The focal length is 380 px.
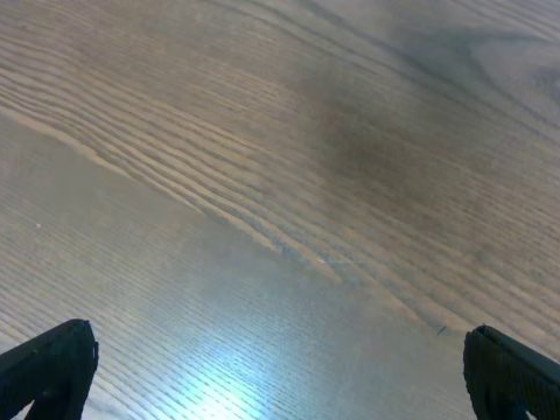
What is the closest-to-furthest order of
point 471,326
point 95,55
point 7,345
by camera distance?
point 471,326 → point 7,345 → point 95,55

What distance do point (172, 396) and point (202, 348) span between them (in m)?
0.047

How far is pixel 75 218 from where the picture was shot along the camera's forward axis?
1.173ft

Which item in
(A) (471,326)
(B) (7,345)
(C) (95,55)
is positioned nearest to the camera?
(A) (471,326)

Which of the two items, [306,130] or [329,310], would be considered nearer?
[329,310]

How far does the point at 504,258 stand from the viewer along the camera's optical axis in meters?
0.319

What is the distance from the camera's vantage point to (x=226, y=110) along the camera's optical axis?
1.194ft

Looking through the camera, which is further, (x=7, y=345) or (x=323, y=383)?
(x=7, y=345)

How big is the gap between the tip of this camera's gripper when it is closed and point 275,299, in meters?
0.238

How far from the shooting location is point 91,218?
356 millimetres

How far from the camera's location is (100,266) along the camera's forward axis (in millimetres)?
347

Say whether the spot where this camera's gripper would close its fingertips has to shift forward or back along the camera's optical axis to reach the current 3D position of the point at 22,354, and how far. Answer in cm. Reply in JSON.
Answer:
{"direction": "back", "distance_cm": 2.3}

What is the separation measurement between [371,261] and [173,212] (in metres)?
0.184

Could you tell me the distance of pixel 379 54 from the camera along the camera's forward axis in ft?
1.183

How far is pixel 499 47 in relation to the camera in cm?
35.1

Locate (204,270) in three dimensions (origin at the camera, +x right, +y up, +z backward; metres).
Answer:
(-0.067, -0.054, -0.339)

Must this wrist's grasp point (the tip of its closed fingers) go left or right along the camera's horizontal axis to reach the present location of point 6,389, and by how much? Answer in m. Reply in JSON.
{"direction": "left", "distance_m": 0.048}

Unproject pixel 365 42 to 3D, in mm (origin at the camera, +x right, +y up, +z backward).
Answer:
(83, 161, -364)

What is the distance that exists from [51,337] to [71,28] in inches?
16.46

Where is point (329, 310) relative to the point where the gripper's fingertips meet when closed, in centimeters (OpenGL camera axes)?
(4.3, -5.3, -22.9)

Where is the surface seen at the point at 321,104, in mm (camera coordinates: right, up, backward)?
(39, 99, -357)

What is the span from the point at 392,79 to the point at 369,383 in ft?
0.889

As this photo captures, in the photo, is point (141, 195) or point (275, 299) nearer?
point (275, 299)

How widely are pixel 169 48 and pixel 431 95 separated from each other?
0.850 ft

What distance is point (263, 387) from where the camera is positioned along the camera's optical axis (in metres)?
0.318

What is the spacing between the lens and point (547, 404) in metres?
0.067

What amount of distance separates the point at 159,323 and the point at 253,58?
0.264 m
